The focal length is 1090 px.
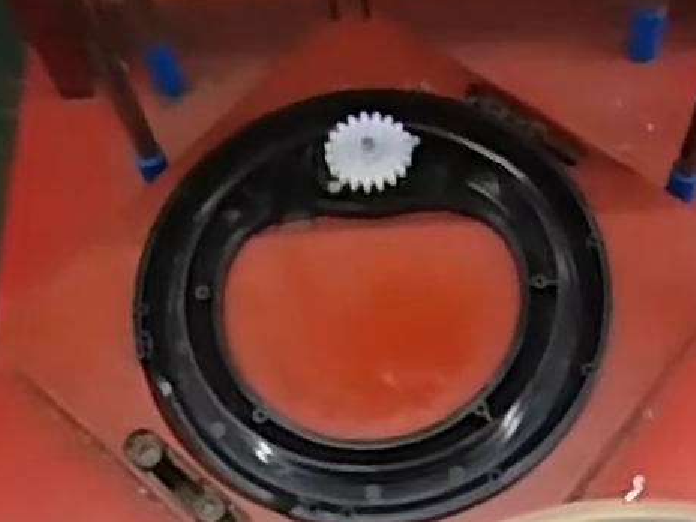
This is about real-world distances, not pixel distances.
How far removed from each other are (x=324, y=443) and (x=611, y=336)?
0.09 m

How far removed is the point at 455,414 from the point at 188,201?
0.10 m

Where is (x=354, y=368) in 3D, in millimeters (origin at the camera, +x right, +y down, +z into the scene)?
(2, 30, 308)

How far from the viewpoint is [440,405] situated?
0.30m

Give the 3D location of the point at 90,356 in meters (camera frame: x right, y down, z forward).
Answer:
(-0.074, 0.027, 0.319)

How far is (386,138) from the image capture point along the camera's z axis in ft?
1.06

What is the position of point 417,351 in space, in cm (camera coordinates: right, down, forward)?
(2.0, 2.6, 30.8)

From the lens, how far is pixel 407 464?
29.7 cm

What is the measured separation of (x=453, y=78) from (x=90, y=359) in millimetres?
143

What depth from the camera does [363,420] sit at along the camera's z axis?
0.986 ft

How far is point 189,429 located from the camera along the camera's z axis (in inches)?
12.15

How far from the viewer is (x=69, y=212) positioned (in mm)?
356

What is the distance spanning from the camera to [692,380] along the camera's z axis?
0.33 metres

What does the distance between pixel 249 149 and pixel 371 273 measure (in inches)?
2.21

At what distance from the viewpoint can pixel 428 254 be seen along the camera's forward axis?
321mm

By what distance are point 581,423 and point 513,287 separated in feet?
0.14

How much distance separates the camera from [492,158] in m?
0.33
